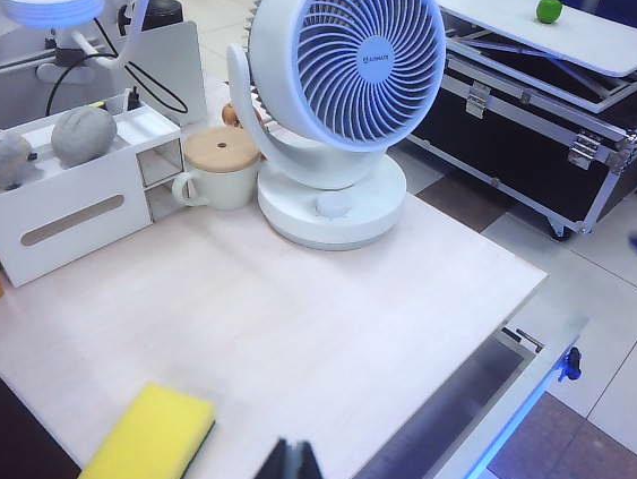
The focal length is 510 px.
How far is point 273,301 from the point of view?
602 millimetres

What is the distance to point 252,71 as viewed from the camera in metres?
0.57

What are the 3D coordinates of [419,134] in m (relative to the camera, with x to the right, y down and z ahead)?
(0.413, -0.431, 2.089)

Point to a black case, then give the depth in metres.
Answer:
(537, 140), 1.687 metres

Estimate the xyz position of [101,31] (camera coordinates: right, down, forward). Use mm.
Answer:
(-279, -268, 682)

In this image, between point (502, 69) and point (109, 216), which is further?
point (502, 69)

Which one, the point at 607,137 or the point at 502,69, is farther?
the point at 502,69

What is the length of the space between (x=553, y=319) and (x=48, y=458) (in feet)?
4.76

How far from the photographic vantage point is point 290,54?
1.635ft

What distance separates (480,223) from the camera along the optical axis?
1.87 m

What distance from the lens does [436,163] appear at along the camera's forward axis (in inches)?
84.61

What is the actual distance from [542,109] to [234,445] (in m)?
1.53

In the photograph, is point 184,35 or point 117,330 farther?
point 184,35

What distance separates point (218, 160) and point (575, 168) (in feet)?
4.45

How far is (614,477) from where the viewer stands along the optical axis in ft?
3.91

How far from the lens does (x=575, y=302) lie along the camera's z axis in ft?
5.25

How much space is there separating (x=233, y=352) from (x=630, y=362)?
53.09 inches

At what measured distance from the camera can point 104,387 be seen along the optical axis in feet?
1.68
